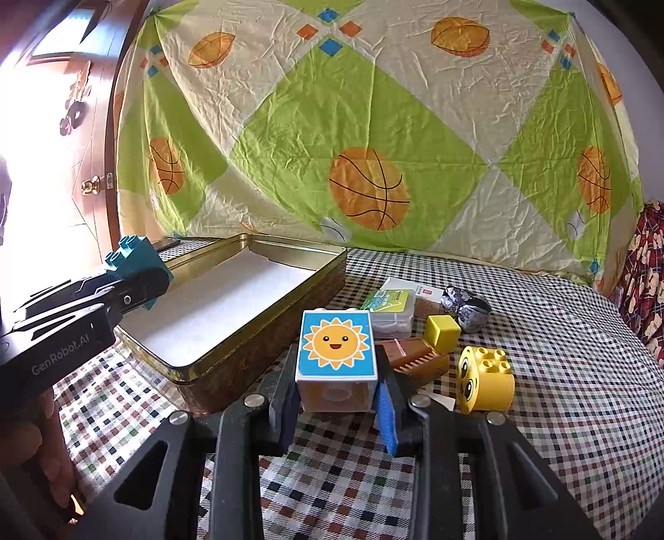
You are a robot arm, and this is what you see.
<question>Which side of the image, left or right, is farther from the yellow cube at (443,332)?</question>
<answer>Left.</answer>
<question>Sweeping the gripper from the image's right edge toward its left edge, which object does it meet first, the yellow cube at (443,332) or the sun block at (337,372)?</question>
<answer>The yellow cube.</answer>
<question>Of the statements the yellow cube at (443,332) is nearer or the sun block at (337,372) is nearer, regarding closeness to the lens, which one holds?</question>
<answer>The sun block is nearer.</answer>
